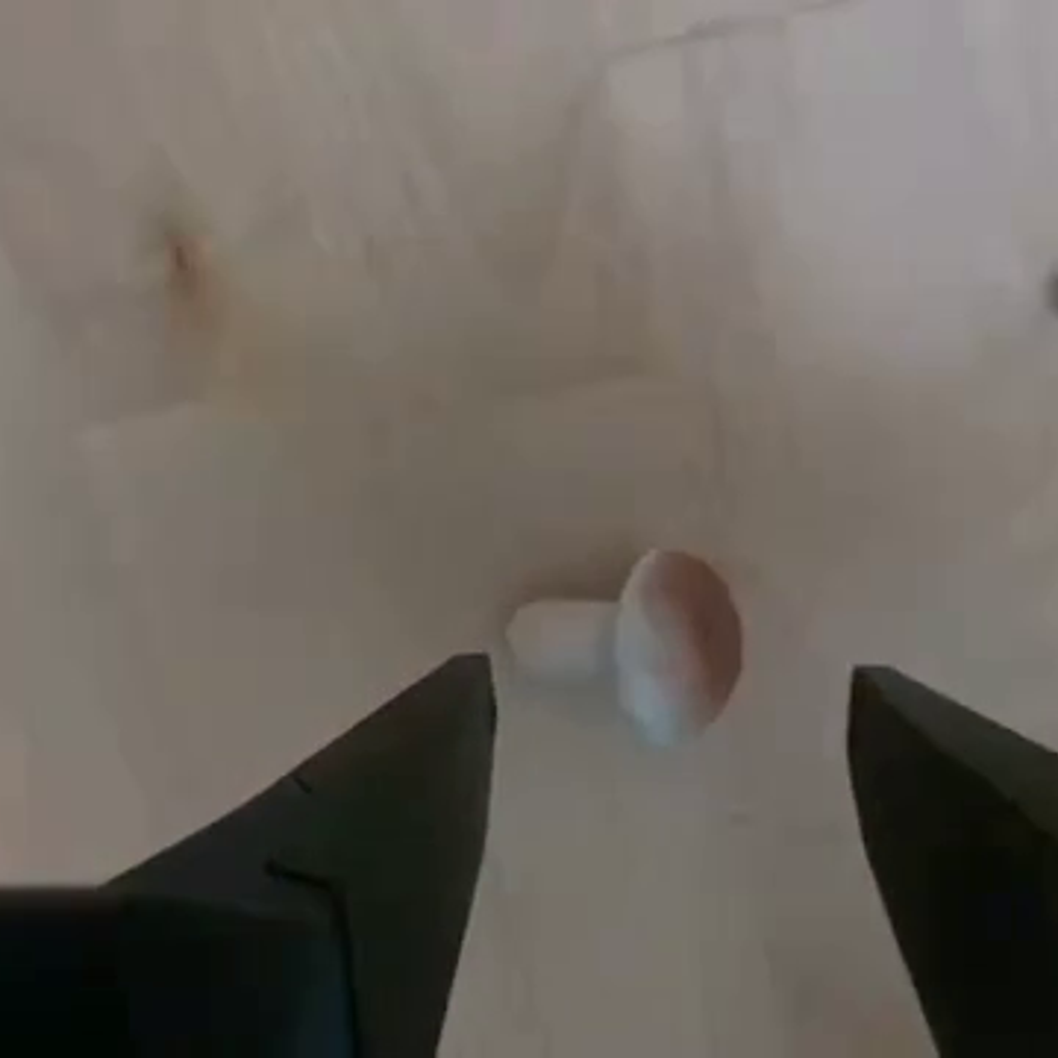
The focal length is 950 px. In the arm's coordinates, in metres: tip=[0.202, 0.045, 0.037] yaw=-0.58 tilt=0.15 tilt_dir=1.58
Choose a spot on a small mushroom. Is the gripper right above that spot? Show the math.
Small mushroom: at (662, 636)
Going straight down, the gripper lands at: (680, 627)
Error right in the picture ≈ -0.002 m
Error up in the picture ≈ -0.001 m
Picture right, in the arm's axes = (cos(yaw), sin(yaw)) = (cos(-0.58), sin(-0.58)) = (0.836, -0.548)
Picture up, in the arm's axes = (-sin(yaw), cos(yaw)) = (0.548, 0.836)
Move = error right × picture right + error up × picture up = -0.002 × (0.836, -0.548) + (-0.001) × (0.548, 0.836) = (-0.002, 0.000) m
Goal = tip + move = (0.202, 0.045) + (-0.002, 0.000) = (0.200, 0.045) m
Length of the move = √((-0.002)² + 0.000²) = 0.002 m
Lined up (within 0.02 m)? 0.002 < 0.02, so yes
